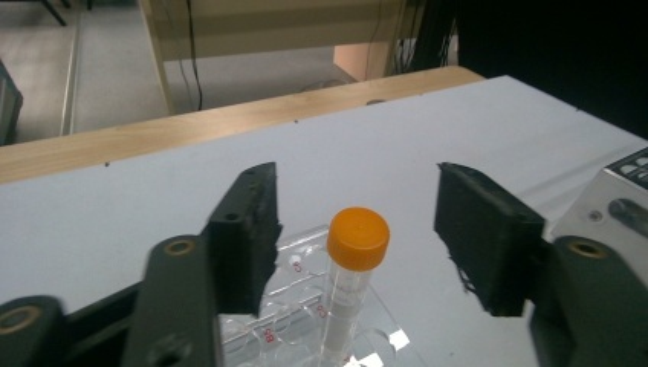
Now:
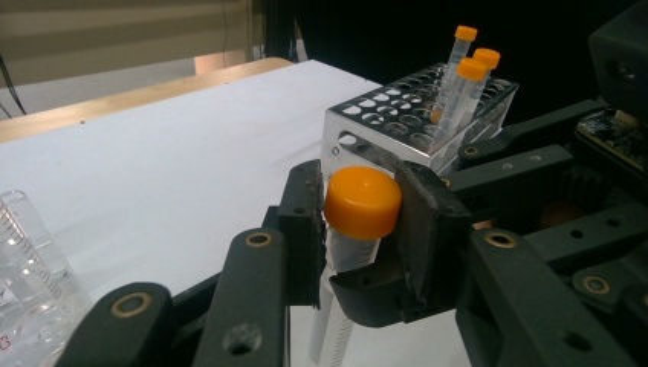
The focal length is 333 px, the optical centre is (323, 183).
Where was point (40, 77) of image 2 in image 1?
[215, 52]
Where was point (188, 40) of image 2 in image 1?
[340, 29]
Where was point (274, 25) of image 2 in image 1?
[431, 21]
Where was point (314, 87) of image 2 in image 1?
[517, 112]
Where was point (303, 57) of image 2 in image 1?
[454, 57]
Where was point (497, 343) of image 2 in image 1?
on the gripper
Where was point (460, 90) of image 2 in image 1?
out of view
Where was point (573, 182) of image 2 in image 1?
out of view
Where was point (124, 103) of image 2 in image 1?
[321, 102]
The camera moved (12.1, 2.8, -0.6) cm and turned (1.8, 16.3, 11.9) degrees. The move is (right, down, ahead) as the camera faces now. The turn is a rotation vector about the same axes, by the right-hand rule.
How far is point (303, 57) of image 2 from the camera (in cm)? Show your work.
Same point in image 1: (454, 57)
Lens distortion: small
With the camera's turn undone = (454, 57) rotated by (-1.8, -16.3, -11.9) degrees = (328, 62)
Shift in x = 328 - 303 = 25 px
Pixels from centre = 328 - 323 = 5 px
Depth = (focal length · move right - pixels from centre · move ahead) / shift = (333 · 12.1 - 5 · (-0.6)) / 25 = (4029.3 - (-3)) / 25 = 4032.3 / 25 = 161.3 cm
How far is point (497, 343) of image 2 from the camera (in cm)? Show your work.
Same point in image 1: it moves with the camera, so can't triangulate
Depth by eye ≈ 6.4 cm
